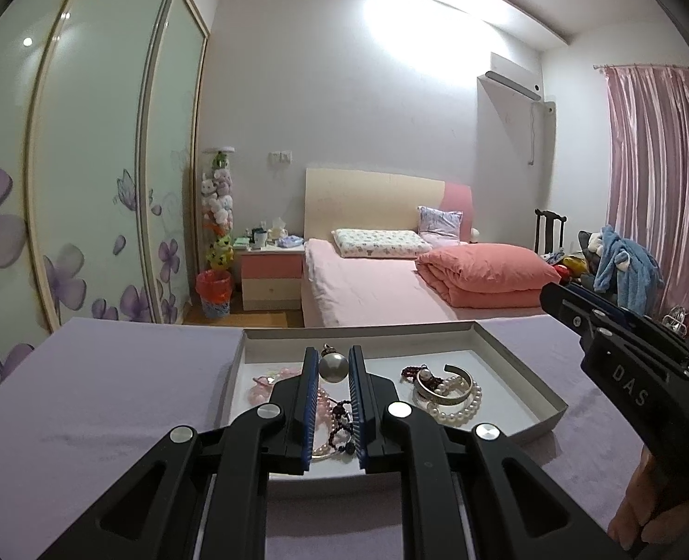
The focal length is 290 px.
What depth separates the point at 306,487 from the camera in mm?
154

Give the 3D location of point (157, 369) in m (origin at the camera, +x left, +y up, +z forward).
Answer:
(0.223, -0.107, 0.276)

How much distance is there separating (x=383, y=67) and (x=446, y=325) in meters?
2.400

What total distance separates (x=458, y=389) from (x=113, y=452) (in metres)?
0.356

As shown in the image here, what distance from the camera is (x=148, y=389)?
0.242 metres

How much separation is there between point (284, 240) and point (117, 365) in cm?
182.3

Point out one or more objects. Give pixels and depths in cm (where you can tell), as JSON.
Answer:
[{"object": "shallow grey cardboard tray", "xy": [514, 362], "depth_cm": 30.1}, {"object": "silver bangle", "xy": [445, 391]}, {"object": "large grey pearl", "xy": [332, 368], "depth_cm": 12.4}]

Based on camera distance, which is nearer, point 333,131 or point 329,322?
point 329,322

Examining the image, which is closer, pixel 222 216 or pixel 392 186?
pixel 222 216

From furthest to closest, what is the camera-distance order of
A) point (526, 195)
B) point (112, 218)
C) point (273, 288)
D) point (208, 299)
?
point (526, 195) > point (273, 288) > point (208, 299) > point (112, 218)

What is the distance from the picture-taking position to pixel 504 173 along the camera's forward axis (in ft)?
7.908

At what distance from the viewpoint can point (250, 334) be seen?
1.085 feet

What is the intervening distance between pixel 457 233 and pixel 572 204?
56.84 inches

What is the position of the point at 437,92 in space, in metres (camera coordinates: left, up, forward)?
(-0.842, 1.665, 2.047)

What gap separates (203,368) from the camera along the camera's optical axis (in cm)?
29.6

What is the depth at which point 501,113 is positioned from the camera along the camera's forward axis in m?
2.210

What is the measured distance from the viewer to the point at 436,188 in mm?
2255

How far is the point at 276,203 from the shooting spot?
6.923 ft
